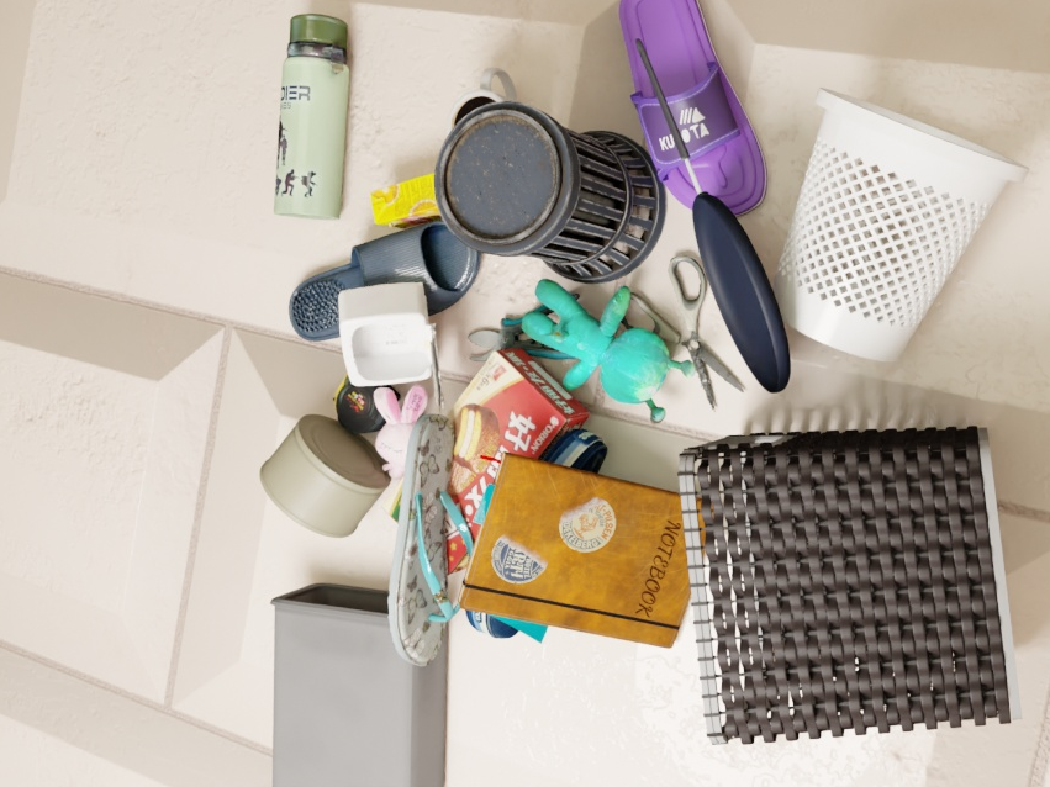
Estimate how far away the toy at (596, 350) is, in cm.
116.7
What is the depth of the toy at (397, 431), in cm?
127.2
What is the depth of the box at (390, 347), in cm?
121.3
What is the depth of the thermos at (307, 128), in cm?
130.6
